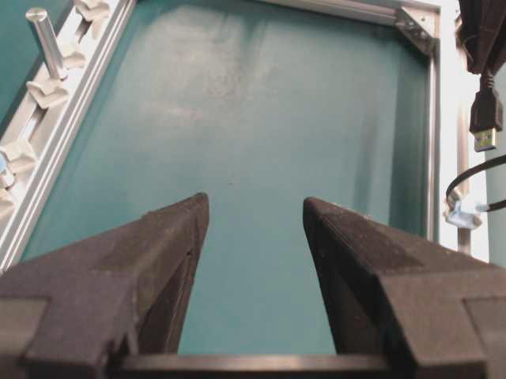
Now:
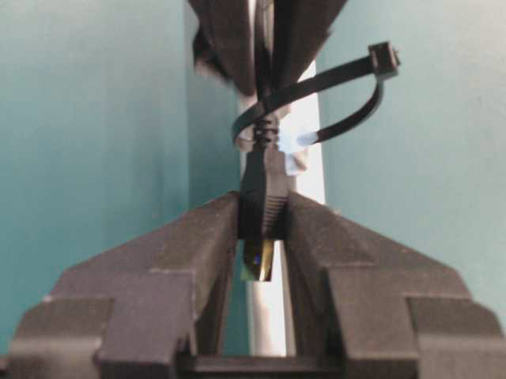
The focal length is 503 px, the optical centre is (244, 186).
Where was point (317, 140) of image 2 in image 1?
[489, 209]
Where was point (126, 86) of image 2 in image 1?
[355, 166]
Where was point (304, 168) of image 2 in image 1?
[478, 225]
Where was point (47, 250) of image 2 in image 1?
[294, 246]
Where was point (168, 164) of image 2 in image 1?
[376, 215]
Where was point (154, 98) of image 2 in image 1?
[371, 176]
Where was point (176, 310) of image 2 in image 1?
on the gripper
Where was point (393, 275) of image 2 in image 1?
on the gripper
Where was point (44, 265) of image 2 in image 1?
[291, 255]
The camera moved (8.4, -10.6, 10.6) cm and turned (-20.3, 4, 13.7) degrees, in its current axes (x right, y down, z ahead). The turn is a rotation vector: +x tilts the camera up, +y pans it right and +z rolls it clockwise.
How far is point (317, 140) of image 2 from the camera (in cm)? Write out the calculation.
Match in image 1: (489, 209)
Lens distortion: small
Corrected for the turn = (489, 209) rotated by (20.3, -4, -13.7) degrees = (438, -29)
Shift in y = -29 - 140 = -169 px
Pixels from centre = -29 - 186 = -215 px
Depth = (focal length × move down - pixels from centre × move ahead) / shift = (503 × (-10.6) - (-215) × 10.6) / (-169) = (-5331.8 - (-2279)) / (-169) = -3052.8 / (-169) = 18.1 cm
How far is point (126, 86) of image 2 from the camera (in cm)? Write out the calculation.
Match in image 1: (355, 166)
Lens distortion: small
Corrected for the turn = (355, 166) rotated by (20.3, -4, -13.7) degrees = (296, -45)
Shift in x = 296 - 126 = 170 px
Pixels from centre = 296 - 244 = 52 px
Depth = (focal length × move right - pixels from centre × move ahead) / shift = (503 × 8.4 - 52 × 10.6) / 170 = (4225.2 - 551.2) / 170 = 3674 / 170 = 21.6 cm
